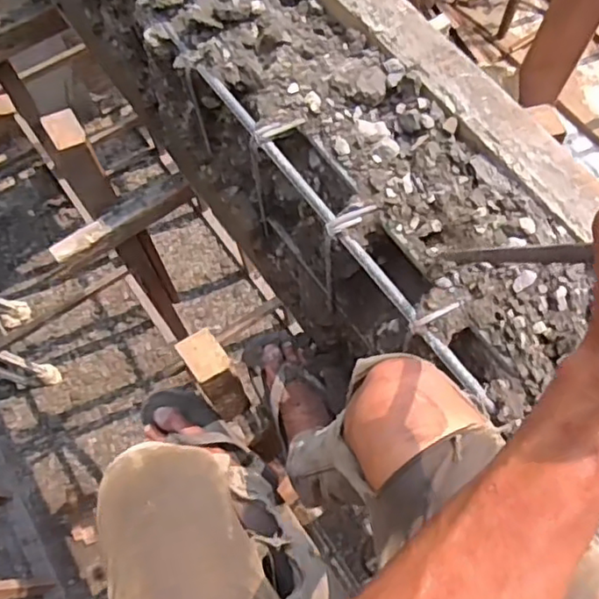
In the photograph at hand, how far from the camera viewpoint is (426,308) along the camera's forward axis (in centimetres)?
64.4

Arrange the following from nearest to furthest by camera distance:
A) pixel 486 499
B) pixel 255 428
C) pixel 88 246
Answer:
pixel 486 499, pixel 255 428, pixel 88 246

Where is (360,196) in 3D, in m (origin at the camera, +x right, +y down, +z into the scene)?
(0.069, -0.118, 0.701)

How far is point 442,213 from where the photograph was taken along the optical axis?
681mm

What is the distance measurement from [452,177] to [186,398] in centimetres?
50.1

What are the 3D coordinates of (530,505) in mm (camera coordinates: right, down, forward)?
(101, 90, 265)

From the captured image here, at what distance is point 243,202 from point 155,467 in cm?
51.2

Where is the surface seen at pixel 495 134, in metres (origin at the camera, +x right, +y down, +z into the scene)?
(0.216, -0.182, 0.676)

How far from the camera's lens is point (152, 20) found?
0.830 m

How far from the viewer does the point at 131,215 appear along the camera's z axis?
113.5cm

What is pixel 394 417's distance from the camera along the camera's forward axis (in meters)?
0.478

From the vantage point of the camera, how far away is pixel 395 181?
2.282 ft

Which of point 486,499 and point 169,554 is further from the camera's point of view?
point 169,554

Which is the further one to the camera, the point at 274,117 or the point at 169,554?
the point at 274,117

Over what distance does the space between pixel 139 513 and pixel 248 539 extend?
0.292 ft

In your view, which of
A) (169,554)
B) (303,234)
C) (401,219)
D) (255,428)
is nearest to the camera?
(169,554)

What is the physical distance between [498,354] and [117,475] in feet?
1.251

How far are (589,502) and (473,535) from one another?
5.2 centimetres

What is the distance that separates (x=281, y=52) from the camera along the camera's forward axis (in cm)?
77.4

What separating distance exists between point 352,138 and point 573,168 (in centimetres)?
24.4

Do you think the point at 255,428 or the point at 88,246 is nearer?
the point at 255,428

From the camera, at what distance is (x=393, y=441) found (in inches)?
18.61

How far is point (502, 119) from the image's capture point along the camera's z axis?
68.4 cm
